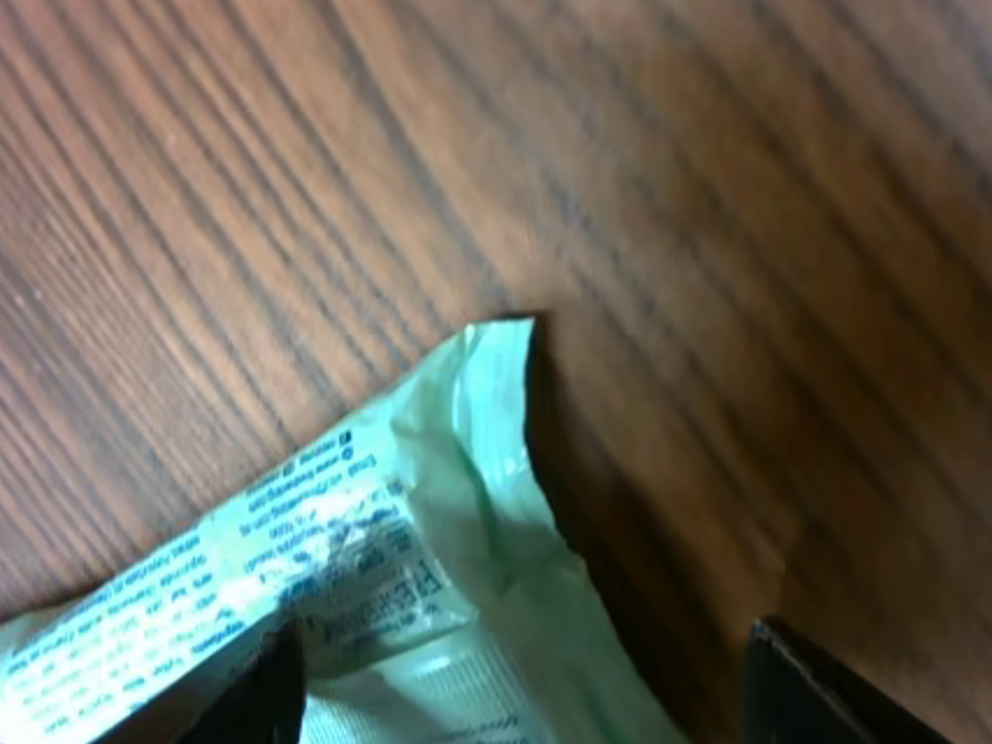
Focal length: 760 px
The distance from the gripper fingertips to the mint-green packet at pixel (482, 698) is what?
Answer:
around 0.3 in
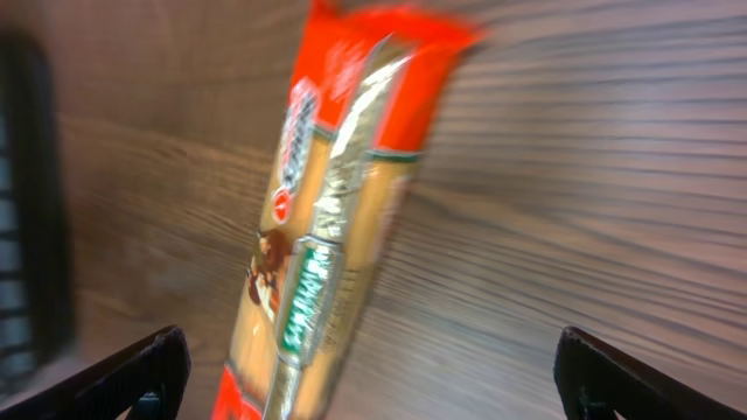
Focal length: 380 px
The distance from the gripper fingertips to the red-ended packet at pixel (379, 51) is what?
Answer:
around 5.0 in
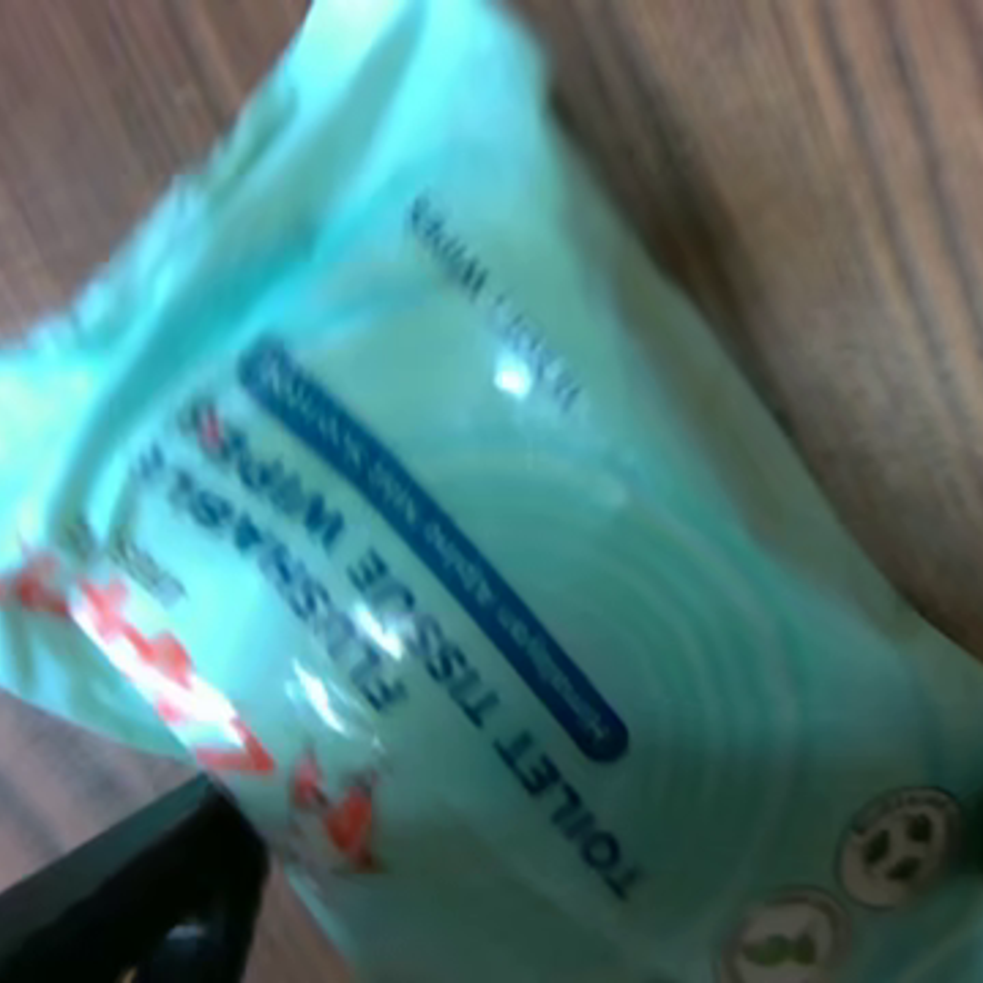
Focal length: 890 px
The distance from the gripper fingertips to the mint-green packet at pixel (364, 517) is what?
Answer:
around 1.8 in
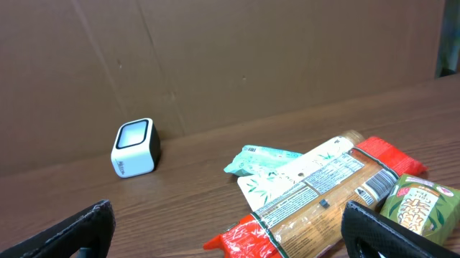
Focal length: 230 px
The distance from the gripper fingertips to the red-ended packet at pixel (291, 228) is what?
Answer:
around 7.2 in
